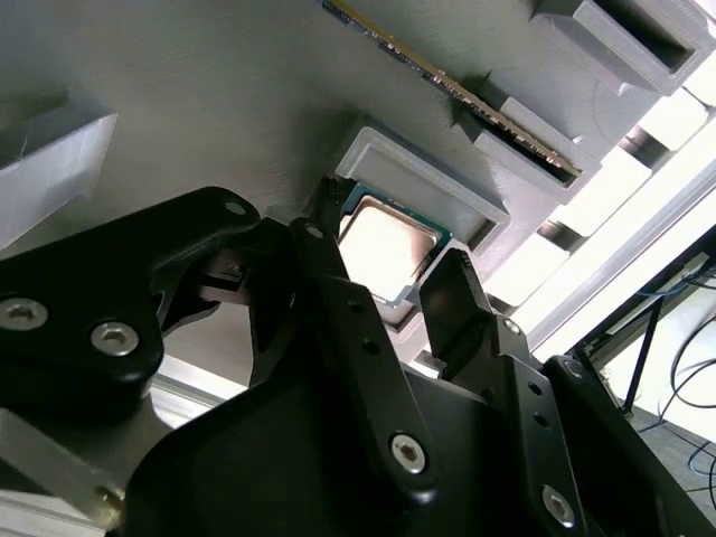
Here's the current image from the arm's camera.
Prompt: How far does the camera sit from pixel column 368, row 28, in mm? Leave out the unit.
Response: 103

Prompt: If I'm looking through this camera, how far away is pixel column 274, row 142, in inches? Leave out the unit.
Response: 5.7

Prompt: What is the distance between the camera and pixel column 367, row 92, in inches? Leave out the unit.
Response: 5.3

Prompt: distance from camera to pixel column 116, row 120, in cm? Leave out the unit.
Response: 14.0

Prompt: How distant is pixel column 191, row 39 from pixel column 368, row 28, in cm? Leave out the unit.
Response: 5.7

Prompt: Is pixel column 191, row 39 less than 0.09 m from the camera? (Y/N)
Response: N

